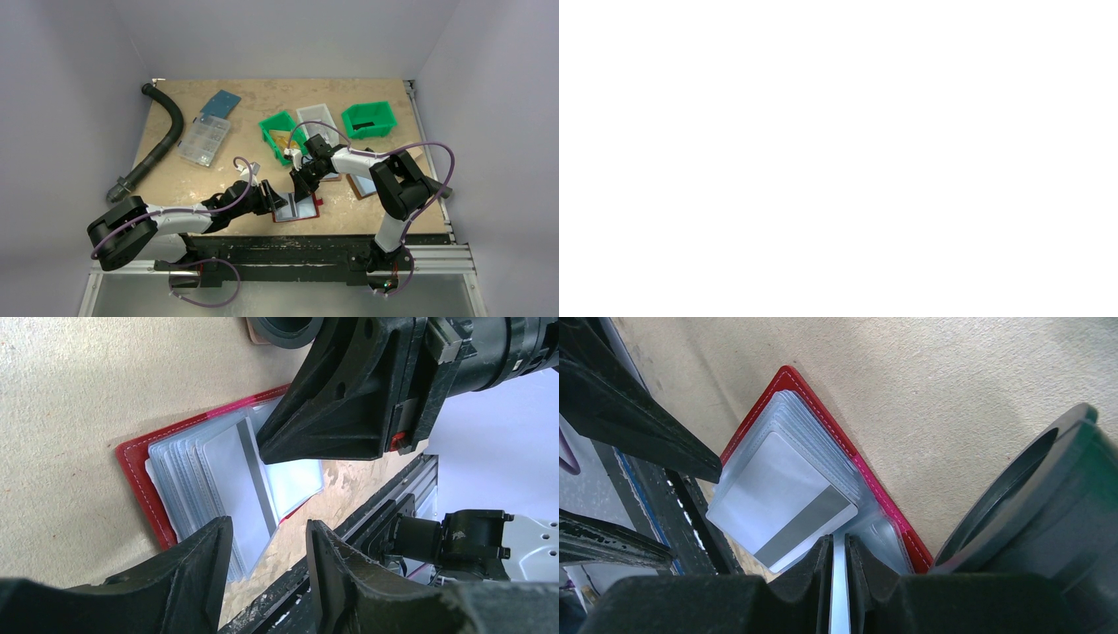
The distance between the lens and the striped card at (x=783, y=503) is one hundred forty-five millimetres.
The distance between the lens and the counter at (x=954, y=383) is one hundred nine millimetres.
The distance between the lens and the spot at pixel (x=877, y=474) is one hundred thirty-eight millimetres.
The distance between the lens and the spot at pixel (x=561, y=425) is three hundred fifty-seven millimetres.
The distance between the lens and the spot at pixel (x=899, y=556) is one hundred thirty-seven millimetres.
